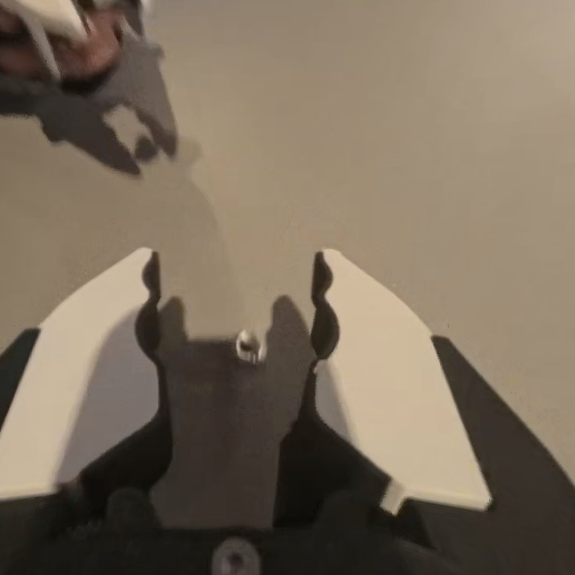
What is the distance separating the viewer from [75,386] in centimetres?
7.3

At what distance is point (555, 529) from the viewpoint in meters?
0.063

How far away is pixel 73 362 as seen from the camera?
0.077 m

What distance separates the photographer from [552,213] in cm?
26.1

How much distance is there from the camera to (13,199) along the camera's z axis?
0.842 feet

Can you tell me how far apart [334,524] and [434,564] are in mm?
13

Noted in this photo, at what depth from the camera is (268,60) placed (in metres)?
0.306

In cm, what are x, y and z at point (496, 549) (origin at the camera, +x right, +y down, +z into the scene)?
(2.7, 3.5, 5.9)

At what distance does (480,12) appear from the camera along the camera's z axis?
1.069ft

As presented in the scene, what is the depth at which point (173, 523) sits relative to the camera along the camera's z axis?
0.633ft

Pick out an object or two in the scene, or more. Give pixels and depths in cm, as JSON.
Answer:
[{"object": "desk", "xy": [410, 138], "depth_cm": 28.1}, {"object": "nut", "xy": [248, 345], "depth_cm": 22.4}]

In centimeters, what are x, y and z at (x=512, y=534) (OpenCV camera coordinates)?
(3.0, 3.4, 6.1)
